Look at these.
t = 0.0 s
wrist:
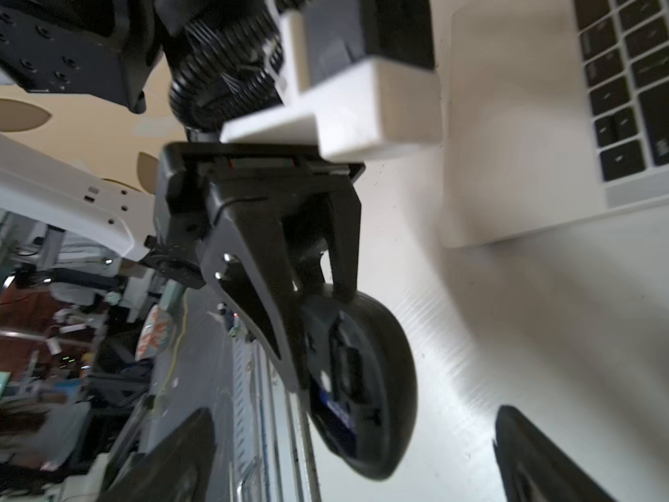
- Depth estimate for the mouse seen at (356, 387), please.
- 4.1 inches from the camera.
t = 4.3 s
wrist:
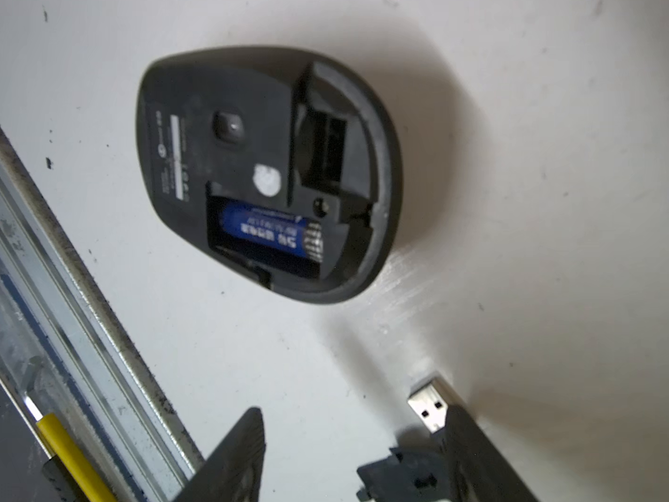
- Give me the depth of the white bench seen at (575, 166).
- Estimated at 2.8 inches.
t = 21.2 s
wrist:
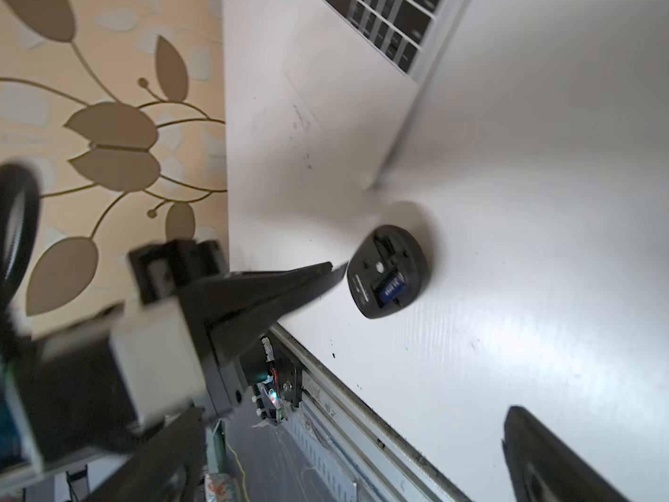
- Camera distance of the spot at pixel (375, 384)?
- Roughly 11.2 inches from the viewpoint.
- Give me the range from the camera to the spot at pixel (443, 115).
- Depth: 7.9 inches.
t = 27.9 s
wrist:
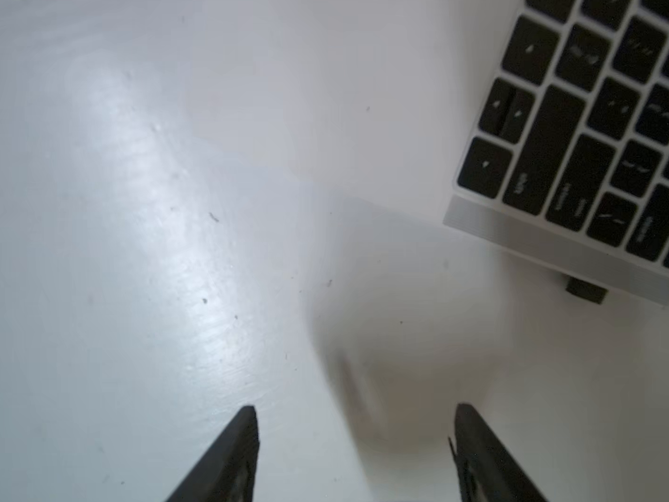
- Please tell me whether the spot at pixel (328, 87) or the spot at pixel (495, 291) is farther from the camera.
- The spot at pixel (495, 291), by depth.
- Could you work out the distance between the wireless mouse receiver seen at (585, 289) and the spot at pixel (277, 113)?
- Somewhere around 5.7 inches.
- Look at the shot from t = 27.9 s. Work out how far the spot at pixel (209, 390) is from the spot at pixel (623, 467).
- I get 8.2 inches.
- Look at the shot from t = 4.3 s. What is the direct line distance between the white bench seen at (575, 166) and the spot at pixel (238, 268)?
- Approximately 3.5 inches.
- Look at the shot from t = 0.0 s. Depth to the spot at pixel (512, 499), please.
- The camera is 3.5 inches from the spot at pixel (512, 499).
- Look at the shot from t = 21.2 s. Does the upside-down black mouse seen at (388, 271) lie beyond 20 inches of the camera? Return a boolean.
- False
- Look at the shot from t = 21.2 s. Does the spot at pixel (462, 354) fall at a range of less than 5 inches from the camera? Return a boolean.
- False
